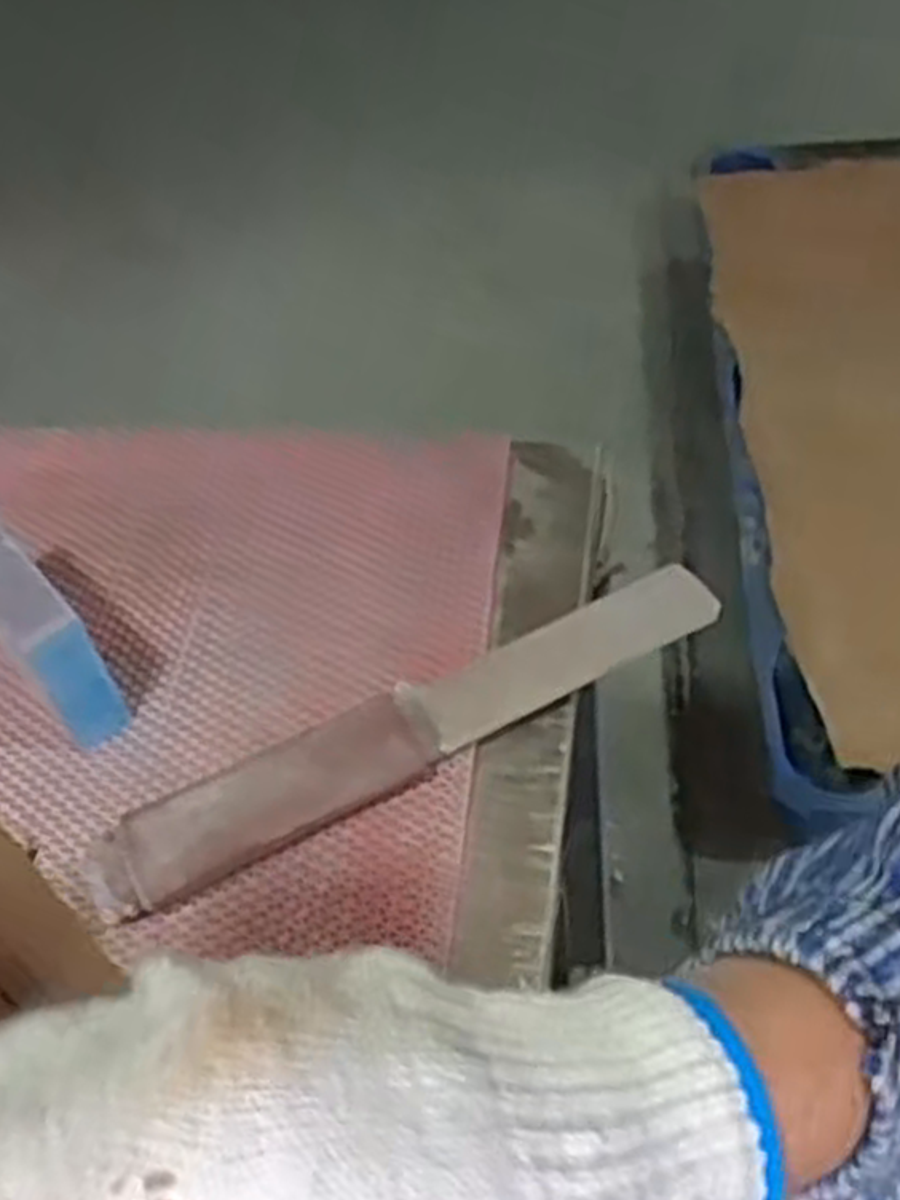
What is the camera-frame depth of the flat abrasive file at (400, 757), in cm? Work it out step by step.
Opposite edges: (88, 893), (704, 584)
Real size across the view ≈ 28.2 cm
Size in the image = sqrt((704 - 88)^2 + (893 - 584)^2) = 689 px
Focal length ≈ 1220 px
Distance from the camera = focal length * real size / size in the image = 1220 * 28.2 / 689 = 49.9 cm
